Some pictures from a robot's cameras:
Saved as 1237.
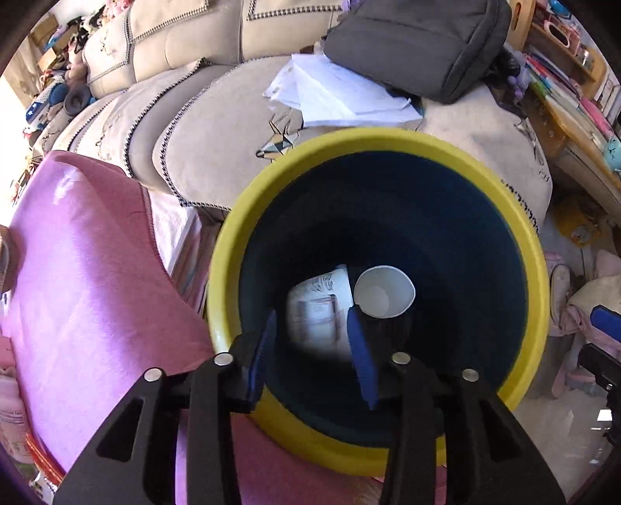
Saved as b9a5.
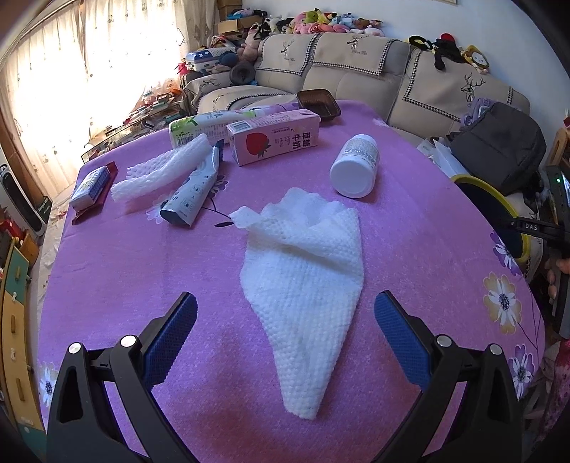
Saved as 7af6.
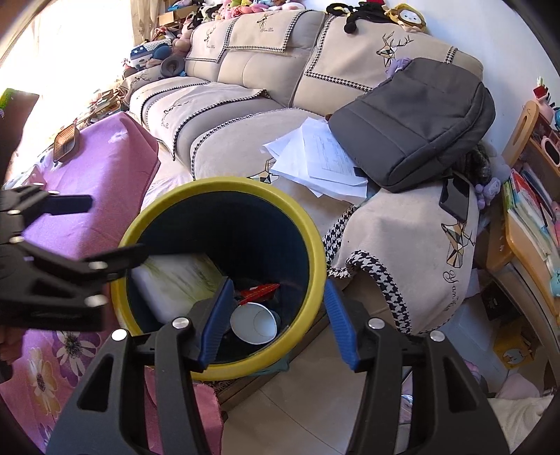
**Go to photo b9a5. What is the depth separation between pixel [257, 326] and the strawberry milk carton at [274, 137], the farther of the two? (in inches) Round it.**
5

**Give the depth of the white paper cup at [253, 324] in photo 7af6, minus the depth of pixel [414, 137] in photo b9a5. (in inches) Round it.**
-23

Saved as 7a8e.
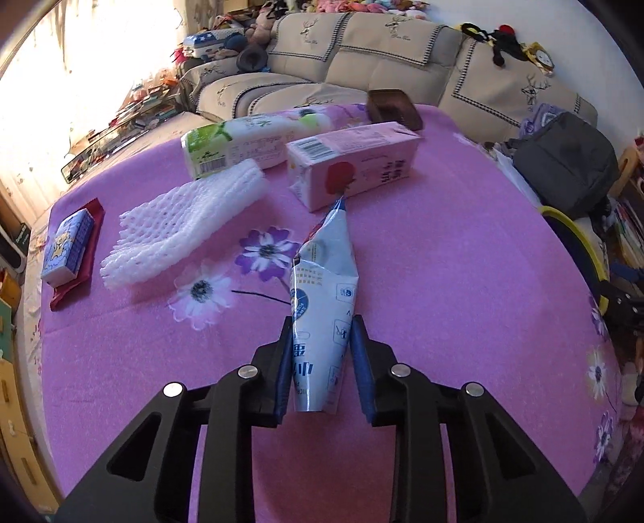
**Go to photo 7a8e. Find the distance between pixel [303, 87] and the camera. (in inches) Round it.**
40

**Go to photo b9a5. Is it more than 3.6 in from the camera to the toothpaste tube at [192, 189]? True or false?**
True

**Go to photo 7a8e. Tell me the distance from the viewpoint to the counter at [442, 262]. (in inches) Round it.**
7

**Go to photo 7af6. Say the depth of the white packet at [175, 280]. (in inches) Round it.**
9

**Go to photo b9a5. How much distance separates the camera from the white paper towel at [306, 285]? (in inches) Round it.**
6

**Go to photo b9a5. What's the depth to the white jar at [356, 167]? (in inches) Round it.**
8

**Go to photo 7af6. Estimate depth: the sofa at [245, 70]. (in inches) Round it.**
40

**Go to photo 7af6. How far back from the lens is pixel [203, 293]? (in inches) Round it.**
10

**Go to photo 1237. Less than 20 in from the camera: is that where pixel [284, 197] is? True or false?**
True

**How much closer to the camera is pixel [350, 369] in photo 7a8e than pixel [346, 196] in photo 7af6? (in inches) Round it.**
12

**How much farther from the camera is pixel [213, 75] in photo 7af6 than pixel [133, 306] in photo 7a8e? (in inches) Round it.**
44

